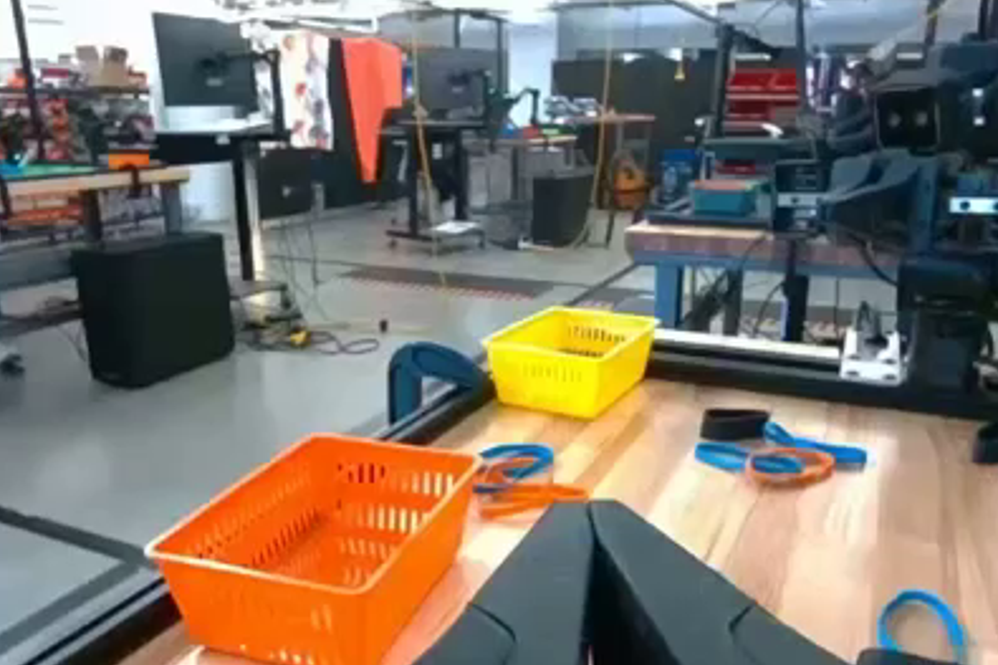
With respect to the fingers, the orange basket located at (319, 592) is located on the left.
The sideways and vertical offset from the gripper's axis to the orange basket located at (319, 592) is 9.6 centimetres left and 14.2 centimetres down.
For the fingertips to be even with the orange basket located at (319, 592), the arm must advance 20.4 centimetres.
